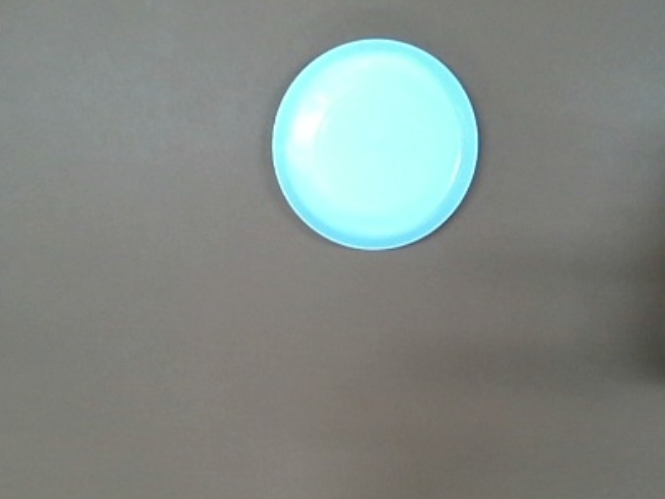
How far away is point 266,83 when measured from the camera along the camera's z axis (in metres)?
0.606

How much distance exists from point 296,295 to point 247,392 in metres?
0.112

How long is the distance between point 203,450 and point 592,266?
0.431 meters

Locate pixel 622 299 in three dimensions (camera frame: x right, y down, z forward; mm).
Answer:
(277, 48, 604)

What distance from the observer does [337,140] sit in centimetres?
59.9

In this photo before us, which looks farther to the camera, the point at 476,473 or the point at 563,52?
the point at 476,473

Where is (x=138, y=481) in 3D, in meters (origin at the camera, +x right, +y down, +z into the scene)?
(-0.206, 0.246, 0.665)

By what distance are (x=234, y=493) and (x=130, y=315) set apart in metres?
0.215

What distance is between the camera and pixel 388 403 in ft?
2.083

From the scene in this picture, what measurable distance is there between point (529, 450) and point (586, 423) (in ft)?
0.202

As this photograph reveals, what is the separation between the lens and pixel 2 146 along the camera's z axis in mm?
632

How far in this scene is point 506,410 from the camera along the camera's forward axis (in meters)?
0.626

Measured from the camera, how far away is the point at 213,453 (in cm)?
65.5

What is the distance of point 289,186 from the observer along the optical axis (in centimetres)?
60.4

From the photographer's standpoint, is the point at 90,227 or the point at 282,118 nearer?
the point at 282,118

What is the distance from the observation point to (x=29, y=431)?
2.190ft

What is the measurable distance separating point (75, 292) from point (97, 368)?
0.081 metres

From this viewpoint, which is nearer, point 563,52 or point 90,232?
point 563,52

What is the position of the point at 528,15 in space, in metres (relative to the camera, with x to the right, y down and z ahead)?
(0.173, -0.205, 0.582)

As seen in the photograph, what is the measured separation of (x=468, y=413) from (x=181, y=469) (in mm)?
304

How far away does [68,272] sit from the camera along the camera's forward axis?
0.643 m
